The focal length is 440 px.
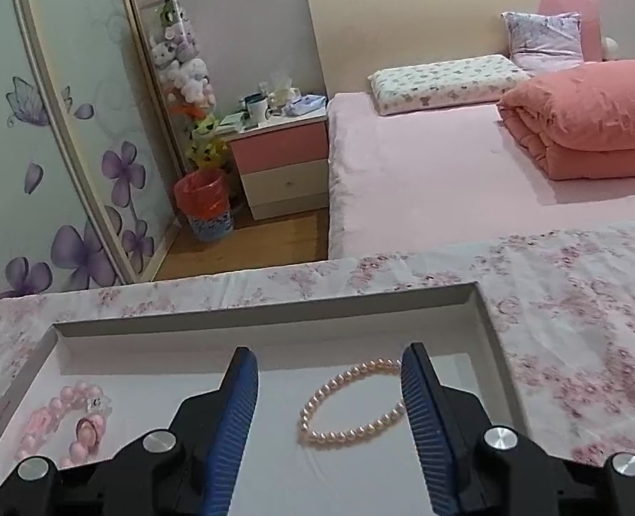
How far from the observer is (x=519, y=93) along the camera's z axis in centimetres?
116.0

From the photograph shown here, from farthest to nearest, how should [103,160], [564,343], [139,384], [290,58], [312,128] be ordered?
1. [290,58]
2. [312,128]
3. [103,160]
4. [139,384]
5. [564,343]

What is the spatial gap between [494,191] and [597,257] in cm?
79.1

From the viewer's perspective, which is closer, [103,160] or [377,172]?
[377,172]

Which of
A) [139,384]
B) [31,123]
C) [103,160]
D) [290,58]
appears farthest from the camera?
[290,58]

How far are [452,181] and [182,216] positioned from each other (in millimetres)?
1567

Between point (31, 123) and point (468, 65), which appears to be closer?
point (31, 123)

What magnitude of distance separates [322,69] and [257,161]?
0.583m

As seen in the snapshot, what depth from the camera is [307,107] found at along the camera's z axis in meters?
1.896

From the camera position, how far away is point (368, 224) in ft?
3.397

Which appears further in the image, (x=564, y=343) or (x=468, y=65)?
(x=468, y=65)

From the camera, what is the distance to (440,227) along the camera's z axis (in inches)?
37.67

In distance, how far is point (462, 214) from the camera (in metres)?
0.984

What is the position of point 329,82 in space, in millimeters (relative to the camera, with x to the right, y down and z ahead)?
(56, -843, 1990)

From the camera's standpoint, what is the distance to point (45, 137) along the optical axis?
4.211 ft

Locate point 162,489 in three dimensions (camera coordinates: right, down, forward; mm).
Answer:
(-28, 42, 68)

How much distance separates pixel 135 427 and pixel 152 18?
7.006ft

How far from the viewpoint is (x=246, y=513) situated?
193mm

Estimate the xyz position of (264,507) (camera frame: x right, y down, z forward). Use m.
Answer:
(-0.027, 0.126, 0.195)

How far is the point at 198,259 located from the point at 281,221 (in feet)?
1.404

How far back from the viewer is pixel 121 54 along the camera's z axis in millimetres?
1777

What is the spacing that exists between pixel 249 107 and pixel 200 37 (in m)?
0.495

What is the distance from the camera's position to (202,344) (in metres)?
0.293
